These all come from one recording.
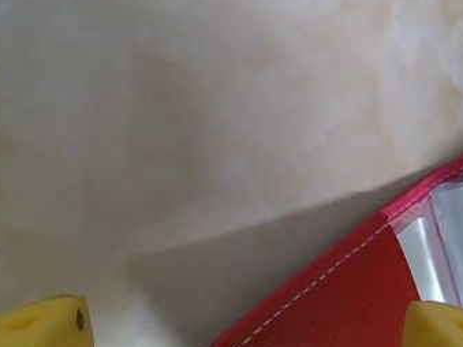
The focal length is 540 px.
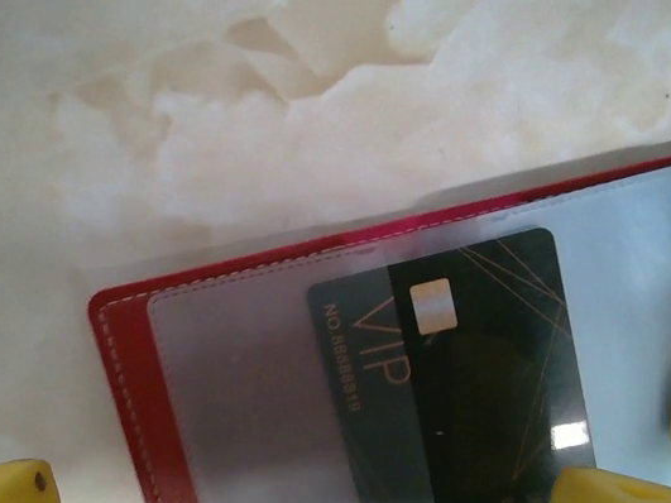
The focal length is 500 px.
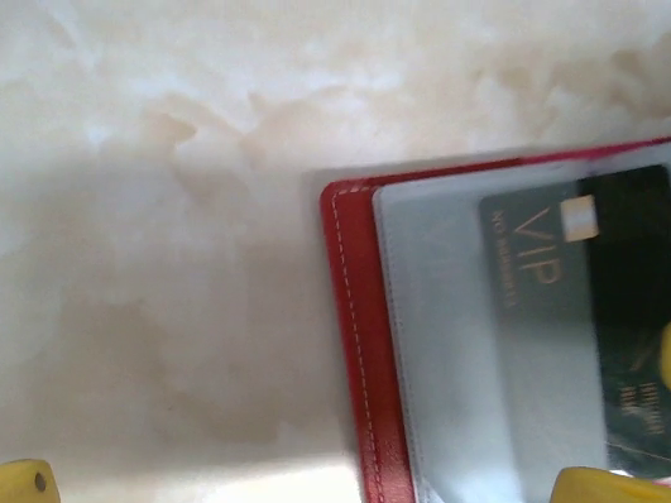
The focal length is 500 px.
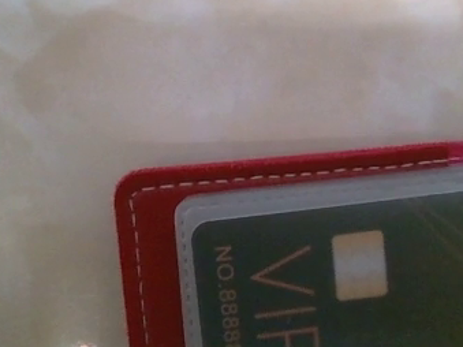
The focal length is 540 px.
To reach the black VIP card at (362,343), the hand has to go right.
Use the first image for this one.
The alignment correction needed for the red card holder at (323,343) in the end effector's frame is 17 mm to the right and 27 mm down.
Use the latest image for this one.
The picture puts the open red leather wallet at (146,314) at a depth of 92 mm.
